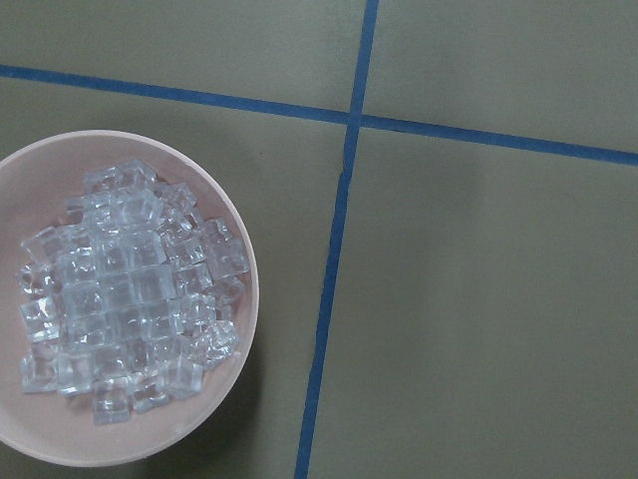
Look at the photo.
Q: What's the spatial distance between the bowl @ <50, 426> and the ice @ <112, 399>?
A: About 1.5 in.
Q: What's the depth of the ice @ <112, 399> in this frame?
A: Roughly 12.4 in from the viewpoint.
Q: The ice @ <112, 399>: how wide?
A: Around 0.9 in across.
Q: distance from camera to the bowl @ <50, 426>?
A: 11.7 in from the camera.
